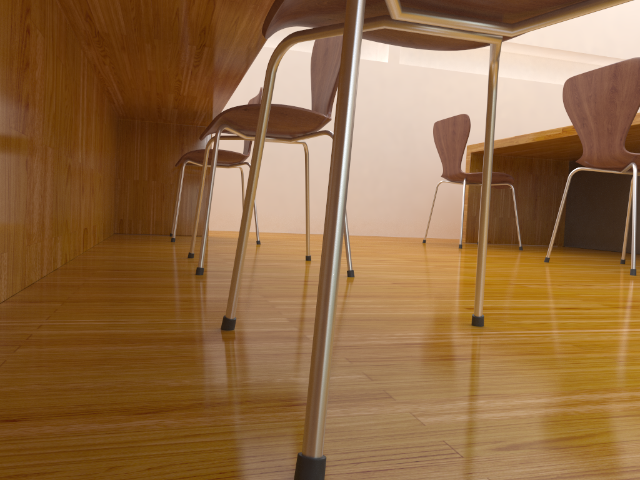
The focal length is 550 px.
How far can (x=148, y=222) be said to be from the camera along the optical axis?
2743 millimetres

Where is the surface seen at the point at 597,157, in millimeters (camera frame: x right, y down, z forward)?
(977, -292, 1953)

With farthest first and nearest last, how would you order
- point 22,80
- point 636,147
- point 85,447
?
point 636,147 > point 22,80 > point 85,447

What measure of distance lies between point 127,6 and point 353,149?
2.75m

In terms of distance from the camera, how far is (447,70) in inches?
156

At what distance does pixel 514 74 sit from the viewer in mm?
4365

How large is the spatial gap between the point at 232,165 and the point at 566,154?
6.54ft

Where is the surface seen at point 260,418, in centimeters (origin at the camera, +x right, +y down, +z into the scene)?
(-4, 13, 41)

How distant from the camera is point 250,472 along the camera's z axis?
0.32 m

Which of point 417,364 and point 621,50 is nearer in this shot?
point 417,364

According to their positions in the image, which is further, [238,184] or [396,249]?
[238,184]

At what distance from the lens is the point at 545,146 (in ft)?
9.76

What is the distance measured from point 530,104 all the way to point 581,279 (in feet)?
9.86

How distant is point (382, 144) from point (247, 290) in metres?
2.99

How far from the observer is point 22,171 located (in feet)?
2.96

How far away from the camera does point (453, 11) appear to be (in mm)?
531

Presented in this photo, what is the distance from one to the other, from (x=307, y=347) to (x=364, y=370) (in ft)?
0.32

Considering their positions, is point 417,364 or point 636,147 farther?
point 636,147

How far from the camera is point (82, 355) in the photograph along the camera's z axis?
1.81 ft

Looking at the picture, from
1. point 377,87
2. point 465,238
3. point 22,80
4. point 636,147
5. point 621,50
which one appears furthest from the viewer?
point 621,50

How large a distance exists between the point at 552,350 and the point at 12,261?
79 cm

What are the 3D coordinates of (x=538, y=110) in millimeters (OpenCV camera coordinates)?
(1653, -981, 4194)

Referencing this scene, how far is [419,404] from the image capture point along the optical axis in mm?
456
